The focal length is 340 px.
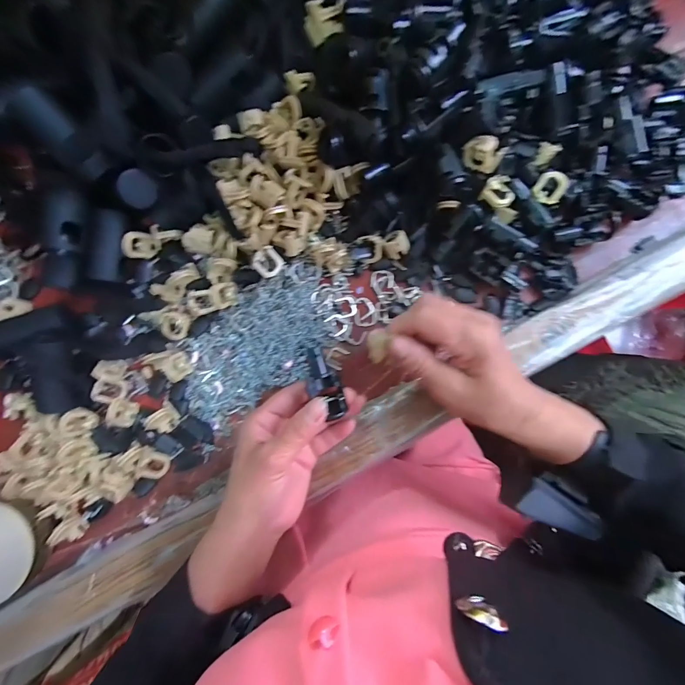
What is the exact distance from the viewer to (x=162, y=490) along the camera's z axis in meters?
0.305

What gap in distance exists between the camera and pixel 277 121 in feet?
0.991

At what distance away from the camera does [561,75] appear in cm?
27.5

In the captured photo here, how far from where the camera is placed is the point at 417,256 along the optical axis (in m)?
0.320

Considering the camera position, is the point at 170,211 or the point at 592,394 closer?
the point at 170,211

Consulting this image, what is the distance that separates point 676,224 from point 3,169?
630 millimetres

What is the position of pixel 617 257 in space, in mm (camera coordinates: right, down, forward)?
(259, -80, 325)

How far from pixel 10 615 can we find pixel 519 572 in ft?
1.290

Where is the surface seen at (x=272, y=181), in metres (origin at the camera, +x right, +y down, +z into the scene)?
(-0.061, -0.139, 0.298)

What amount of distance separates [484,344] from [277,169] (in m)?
0.228

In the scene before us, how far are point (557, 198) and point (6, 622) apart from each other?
0.574 metres

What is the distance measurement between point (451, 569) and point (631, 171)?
1.252 ft

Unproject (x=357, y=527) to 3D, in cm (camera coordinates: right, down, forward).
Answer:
(1.3, 15.7, 29.2)

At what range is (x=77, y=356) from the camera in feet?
0.976

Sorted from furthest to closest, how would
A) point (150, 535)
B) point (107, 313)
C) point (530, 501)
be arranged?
1. point (107, 313)
2. point (150, 535)
3. point (530, 501)

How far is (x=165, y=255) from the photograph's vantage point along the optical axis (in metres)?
0.315

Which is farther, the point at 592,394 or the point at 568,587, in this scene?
the point at 592,394

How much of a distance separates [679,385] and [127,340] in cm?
60.4

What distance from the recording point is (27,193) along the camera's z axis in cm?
31.0

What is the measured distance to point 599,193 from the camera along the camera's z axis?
0.314 metres

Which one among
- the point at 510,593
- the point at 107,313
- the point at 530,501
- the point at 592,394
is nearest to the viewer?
the point at 510,593

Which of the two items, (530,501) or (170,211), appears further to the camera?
(170,211)

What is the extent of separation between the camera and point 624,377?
0.414m
